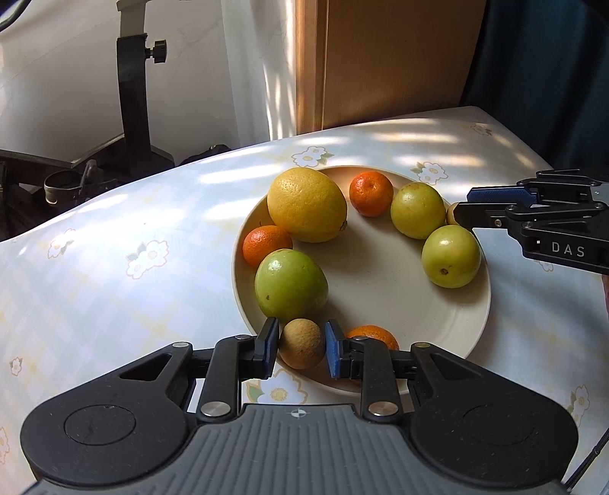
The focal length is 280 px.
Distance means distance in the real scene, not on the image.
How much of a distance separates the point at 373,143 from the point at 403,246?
0.525ft

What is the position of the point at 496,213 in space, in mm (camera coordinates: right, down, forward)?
(127, -29, 150)

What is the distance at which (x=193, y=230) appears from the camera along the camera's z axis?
24.6 centimetres

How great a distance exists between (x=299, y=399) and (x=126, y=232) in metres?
0.223

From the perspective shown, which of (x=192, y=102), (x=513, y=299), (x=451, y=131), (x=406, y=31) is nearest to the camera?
(x=513, y=299)

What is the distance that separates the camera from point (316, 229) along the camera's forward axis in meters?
0.201

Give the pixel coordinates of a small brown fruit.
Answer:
(302,342)

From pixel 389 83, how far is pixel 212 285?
0.366 meters

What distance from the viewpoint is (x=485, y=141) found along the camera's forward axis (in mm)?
342

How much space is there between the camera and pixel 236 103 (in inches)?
32.07

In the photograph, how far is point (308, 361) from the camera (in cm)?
14.0

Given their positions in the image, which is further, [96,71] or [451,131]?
[96,71]

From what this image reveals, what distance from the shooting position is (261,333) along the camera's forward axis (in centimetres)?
12.4

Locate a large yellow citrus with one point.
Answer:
(306, 205)

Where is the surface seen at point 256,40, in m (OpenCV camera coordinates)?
(-0.087, -0.437, 0.446)

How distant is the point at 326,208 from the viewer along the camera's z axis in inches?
7.71

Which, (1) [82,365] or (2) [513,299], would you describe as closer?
(1) [82,365]

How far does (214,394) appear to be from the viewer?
64mm

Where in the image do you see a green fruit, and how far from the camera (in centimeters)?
(290, 286), 16.4 centimeters

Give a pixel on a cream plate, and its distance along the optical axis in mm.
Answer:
(380,274), 215 mm

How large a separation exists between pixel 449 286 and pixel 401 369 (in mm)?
125
